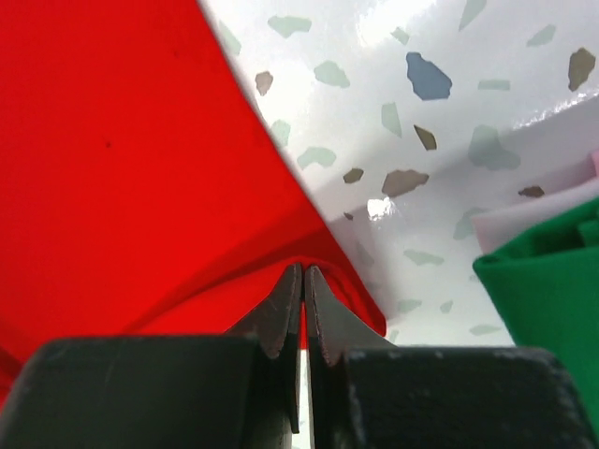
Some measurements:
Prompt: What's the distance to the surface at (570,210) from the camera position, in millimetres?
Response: 108 mm.

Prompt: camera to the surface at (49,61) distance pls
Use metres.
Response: 0.199 m.

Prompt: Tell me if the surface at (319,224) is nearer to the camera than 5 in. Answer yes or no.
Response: No.

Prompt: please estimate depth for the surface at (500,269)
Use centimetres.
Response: 10.3 cm.

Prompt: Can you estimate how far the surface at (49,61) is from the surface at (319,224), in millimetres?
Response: 173 mm.

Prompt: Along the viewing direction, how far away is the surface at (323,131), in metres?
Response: 0.166 m.

